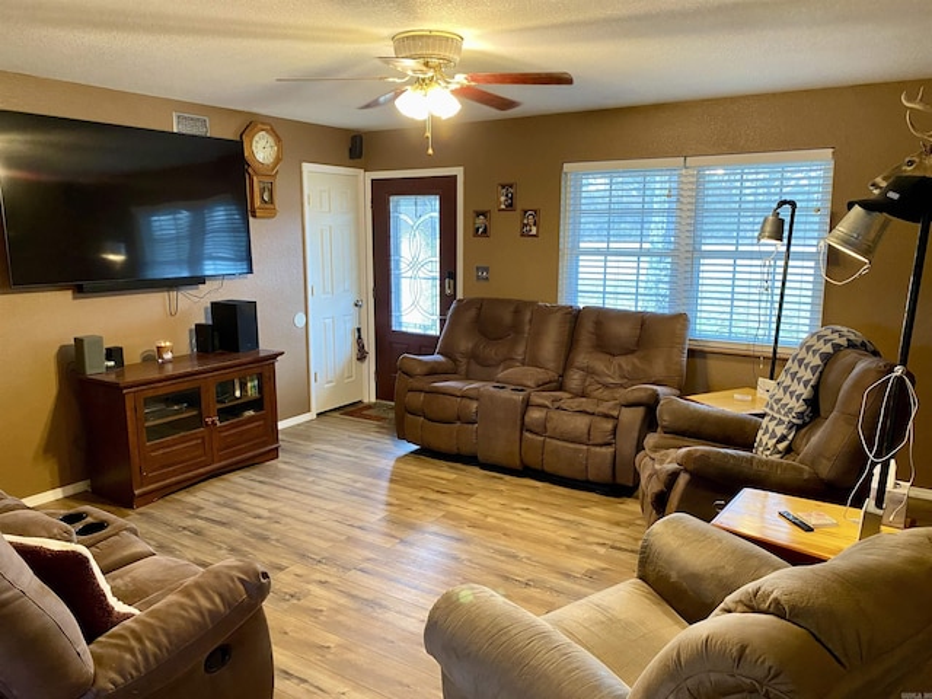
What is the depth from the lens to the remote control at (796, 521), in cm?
225.1
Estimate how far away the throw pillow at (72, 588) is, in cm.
159.2
